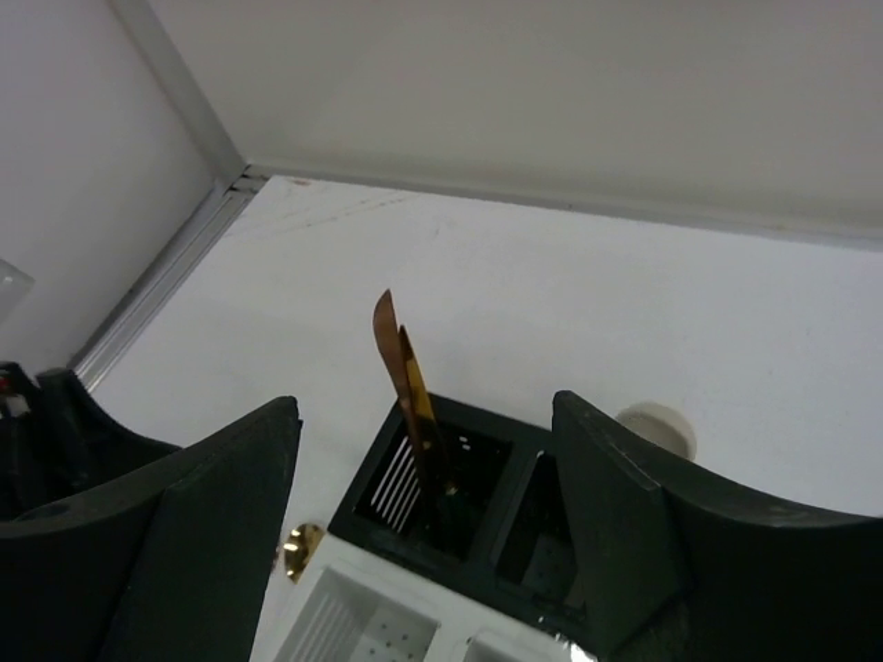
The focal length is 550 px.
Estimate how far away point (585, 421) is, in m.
0.117
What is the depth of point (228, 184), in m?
0.825
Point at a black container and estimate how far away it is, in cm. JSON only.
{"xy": [534, 592], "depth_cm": 27.9}
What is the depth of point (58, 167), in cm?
66.0
